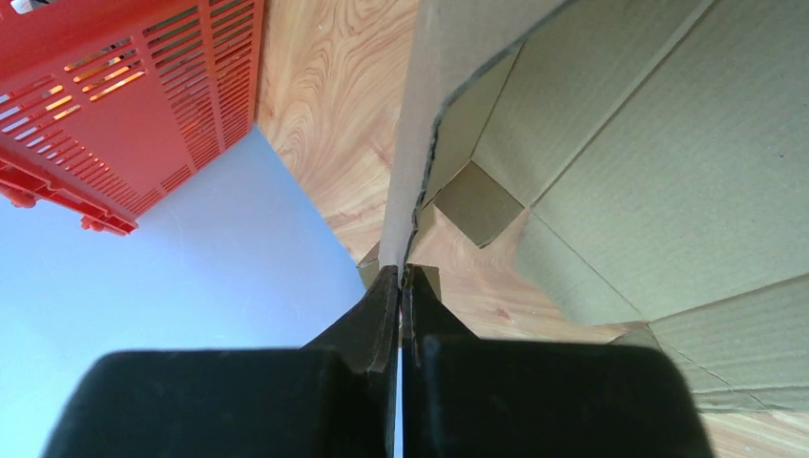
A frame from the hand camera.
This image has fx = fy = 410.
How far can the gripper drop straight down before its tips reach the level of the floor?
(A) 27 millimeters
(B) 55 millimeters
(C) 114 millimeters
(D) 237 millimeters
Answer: (C)
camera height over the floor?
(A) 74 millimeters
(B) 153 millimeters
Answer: (B)
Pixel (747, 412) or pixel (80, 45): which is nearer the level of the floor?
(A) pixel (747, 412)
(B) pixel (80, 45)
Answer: (A)
